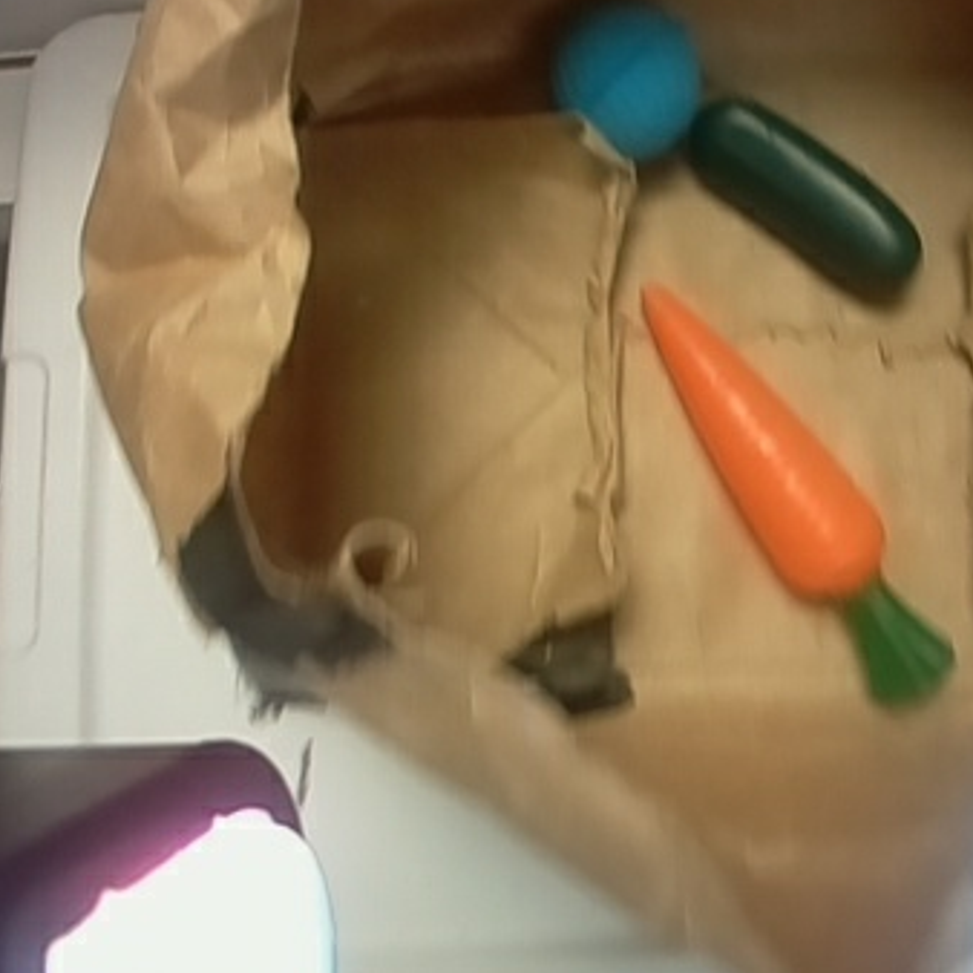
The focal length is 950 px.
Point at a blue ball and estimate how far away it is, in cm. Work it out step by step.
Pixel: (626, 73)
Edges: (573, 27), (690, 120)
Size in pixels = sqrt((690 - 573)^2 + (120 - 27)^2) = 149 px
Physical size: about 3.9 cm
Depth = focal length * physical size / size in pixels = 950 * 3.9 / 149 = 24.9 cm
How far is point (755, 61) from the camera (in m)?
0.269
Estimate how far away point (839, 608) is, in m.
0.254
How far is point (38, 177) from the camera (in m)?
0.279
